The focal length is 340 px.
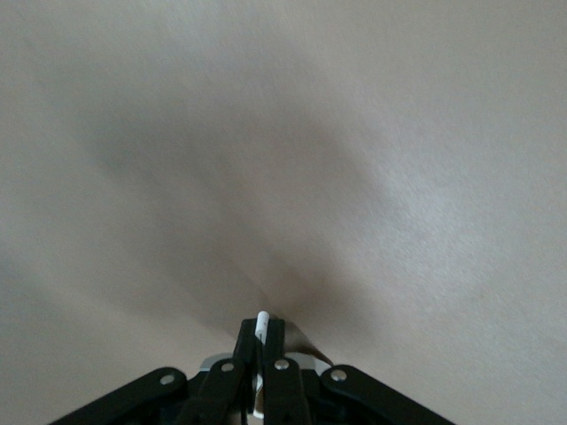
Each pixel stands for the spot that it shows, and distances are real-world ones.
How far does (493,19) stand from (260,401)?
6.88 inches

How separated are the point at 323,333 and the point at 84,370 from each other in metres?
0.124

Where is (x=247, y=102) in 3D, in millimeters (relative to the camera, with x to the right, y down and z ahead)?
(-16, -48, 147)

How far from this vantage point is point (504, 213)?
0.144 metres

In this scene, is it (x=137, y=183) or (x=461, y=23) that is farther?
(x=137, y=183)

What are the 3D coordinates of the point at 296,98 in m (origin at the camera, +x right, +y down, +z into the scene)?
(0.004, -0.049, 0.145)

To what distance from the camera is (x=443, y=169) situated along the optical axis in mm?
144

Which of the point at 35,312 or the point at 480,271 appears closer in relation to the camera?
the point at 480,271

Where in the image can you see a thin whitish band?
[262,319]

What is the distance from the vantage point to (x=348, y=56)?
0.141 meters

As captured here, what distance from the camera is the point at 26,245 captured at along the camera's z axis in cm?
16.7

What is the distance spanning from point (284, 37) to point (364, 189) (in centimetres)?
7.2

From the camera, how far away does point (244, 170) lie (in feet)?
0.497

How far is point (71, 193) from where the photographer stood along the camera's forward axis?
16.1 cm

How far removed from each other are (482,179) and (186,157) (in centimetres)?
12.8

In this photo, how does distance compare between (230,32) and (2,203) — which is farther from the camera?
(2,203)

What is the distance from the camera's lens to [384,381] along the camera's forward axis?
16.0cm

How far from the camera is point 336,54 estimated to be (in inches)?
5.57
